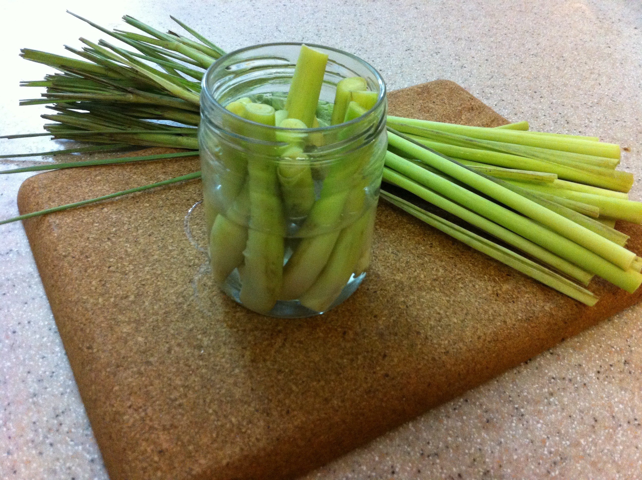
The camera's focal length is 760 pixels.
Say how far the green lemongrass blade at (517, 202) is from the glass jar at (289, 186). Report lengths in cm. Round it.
Close to 13 cm.
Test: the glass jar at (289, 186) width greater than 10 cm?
No
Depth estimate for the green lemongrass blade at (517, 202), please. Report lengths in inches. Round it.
I'd say 14 in.
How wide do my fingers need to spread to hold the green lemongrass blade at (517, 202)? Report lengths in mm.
Close to 7 mm.
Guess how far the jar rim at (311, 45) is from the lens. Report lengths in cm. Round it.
Close to 31 cm.
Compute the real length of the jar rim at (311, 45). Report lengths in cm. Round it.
close to 7 cm
